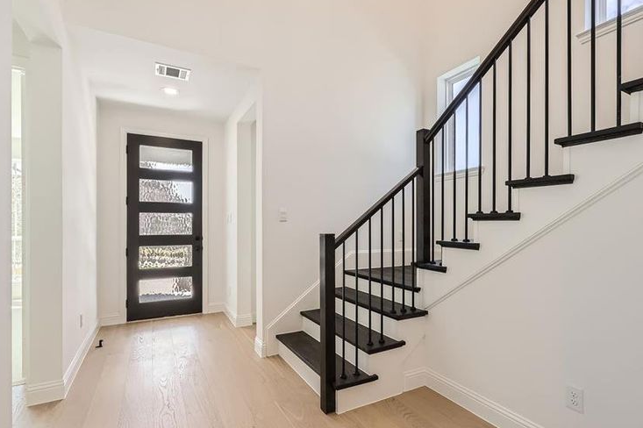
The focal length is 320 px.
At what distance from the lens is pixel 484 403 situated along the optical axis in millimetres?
1956

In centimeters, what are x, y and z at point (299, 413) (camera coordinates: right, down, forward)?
(-14, 128, 201)

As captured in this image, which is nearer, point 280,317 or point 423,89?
point 280,317

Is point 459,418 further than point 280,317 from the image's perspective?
No

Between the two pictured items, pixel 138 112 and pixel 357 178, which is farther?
pixel 138 112

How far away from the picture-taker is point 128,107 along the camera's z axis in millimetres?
3957

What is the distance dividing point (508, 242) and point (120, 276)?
4117 millimetres

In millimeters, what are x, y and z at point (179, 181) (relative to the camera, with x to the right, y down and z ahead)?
(-1877, -426, 4288)

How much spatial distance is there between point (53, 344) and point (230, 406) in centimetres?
130

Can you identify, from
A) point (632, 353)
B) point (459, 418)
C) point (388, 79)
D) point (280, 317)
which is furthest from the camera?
point (388, 79)

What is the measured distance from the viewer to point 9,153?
1.42 m

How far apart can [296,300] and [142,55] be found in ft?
8.23

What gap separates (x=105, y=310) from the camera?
149 inches

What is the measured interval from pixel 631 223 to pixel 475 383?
128 centimetres

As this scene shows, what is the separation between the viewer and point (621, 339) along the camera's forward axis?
142 centimetres

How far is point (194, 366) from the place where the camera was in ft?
8.81

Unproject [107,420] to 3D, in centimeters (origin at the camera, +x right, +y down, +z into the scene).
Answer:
(-131, 127, 193)

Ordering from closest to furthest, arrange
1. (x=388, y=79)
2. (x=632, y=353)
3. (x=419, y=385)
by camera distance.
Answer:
(x=632, y=353) < (x=419, y=385) < (x=388, y=79)

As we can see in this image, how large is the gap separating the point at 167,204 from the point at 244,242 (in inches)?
47.0

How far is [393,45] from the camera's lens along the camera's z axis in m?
3.71

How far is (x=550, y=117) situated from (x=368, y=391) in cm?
254

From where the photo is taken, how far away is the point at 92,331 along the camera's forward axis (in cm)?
330

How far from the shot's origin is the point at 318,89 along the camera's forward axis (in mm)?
3250
